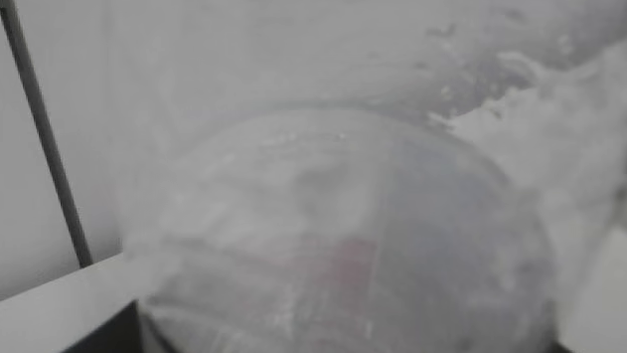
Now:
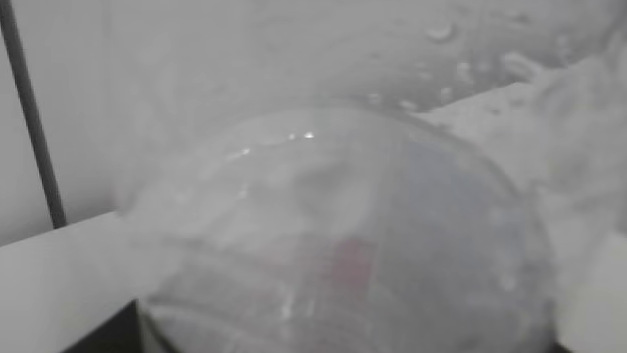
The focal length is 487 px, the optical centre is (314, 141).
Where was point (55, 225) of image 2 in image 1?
[81, 264]
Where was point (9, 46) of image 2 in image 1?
[28, 94]
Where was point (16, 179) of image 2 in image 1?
[41, 220]
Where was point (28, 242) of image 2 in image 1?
[56, 281]
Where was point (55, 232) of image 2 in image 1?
[81, 270]
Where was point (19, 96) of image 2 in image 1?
[40, 141]
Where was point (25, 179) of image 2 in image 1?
[50, 220]
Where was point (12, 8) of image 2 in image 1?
[28, 58]
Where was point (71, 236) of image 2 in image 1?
[97, 272]
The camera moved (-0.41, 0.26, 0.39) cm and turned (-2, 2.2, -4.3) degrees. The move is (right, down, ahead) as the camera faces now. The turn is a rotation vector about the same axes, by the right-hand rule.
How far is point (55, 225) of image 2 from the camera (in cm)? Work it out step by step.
Match in image 1: (81, 264)
Lens distortion: small
With the camera's turn undone = (81, 264) rotated by (2, -2.2, 4.3) degrees = (51, 230)
Shift in y = 230 - 225 = 5 px, too small to triangulate
Estimated depth: about 28.6 cm
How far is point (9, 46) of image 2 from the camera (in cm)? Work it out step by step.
Match in image 1: (28, 94)
Lens distortion: small
With the camera's turn undone = (28, 94) rotated by (2, -2.2, 4.3) degrees = (6, 53)
Shift in y = 53 - 46 = 7 px, too small to triangulate
Estimated depth: about 23.3 cm
